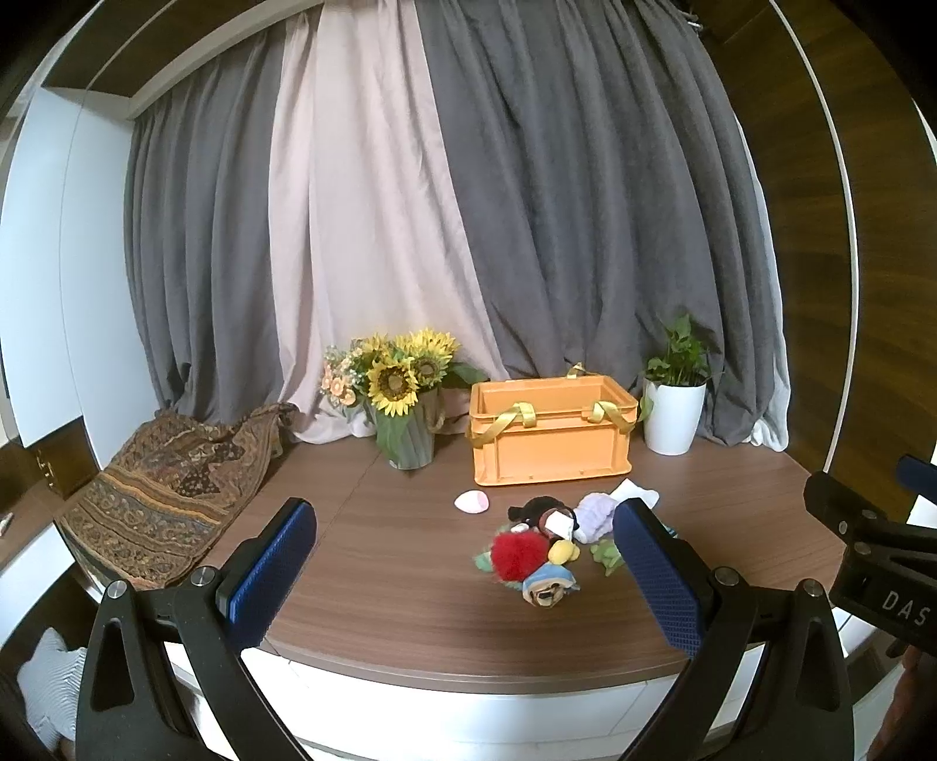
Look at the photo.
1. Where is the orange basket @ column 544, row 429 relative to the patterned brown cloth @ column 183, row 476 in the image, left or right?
Right
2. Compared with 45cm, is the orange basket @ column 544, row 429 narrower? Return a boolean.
True
